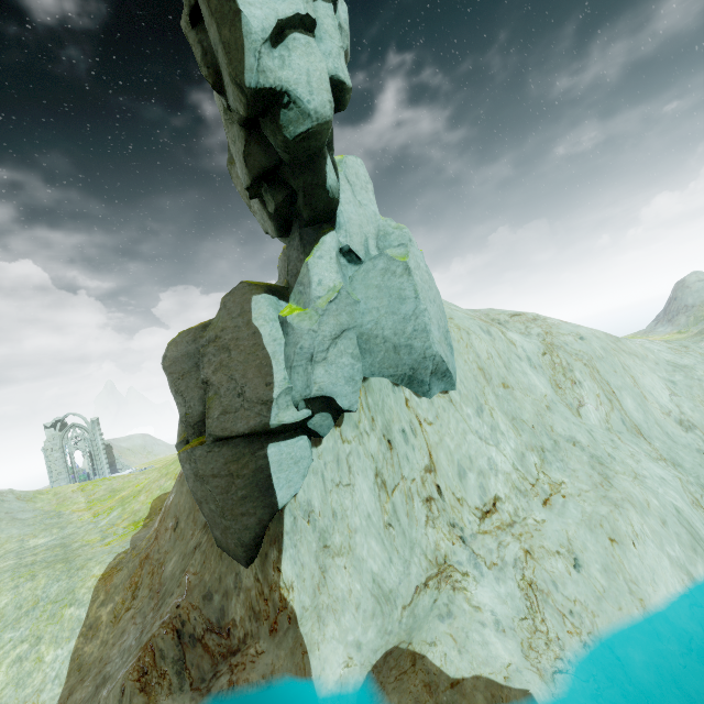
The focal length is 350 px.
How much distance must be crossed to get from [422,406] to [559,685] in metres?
8.68

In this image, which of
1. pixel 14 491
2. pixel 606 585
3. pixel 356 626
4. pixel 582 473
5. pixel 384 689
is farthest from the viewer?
pixel 14 491

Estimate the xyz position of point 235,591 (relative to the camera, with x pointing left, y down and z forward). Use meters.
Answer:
(4.56, 9.41, 13.84)

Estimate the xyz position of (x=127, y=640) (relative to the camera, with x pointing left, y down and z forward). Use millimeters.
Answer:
(9246, 11869, 14469)

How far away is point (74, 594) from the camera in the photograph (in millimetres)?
17516

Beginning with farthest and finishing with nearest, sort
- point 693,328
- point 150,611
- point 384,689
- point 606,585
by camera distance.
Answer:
point 693,328 → point 150,611 → point 606,585 → point 384,689

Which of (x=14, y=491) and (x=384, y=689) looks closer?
(x=384, y=689)

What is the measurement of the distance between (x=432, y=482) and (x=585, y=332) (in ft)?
36.5

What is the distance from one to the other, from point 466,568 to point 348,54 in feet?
66.0

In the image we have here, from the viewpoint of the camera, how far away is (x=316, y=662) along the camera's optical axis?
11695 millimetres

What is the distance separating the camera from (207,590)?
1401 cm

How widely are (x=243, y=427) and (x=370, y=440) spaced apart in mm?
5089

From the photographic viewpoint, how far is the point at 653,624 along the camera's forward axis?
10.3m

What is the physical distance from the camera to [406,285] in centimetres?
1400

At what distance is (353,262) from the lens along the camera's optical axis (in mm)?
15320

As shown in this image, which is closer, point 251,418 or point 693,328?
point 251,418

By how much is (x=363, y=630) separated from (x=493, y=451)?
7.81 meters

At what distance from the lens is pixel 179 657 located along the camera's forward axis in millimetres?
12531

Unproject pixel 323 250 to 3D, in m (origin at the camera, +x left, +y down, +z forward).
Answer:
(1.15, -4.16, 14.38)

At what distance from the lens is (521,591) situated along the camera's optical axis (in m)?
11.0

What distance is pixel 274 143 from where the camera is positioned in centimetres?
1224

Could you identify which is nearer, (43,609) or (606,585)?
(606,585)

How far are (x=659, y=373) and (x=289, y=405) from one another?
689 inches
